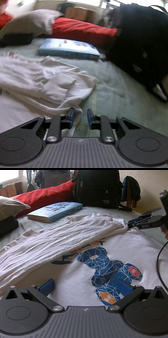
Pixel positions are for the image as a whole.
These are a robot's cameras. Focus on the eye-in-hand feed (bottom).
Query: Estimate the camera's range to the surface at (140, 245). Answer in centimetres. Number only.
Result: 23.0
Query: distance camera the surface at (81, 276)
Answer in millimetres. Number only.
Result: 153
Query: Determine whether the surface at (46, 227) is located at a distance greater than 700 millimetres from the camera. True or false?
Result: false
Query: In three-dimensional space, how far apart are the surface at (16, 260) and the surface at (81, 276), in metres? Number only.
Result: 0.139
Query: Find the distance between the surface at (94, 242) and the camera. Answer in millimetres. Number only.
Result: 227
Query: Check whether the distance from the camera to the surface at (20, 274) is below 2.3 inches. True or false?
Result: false
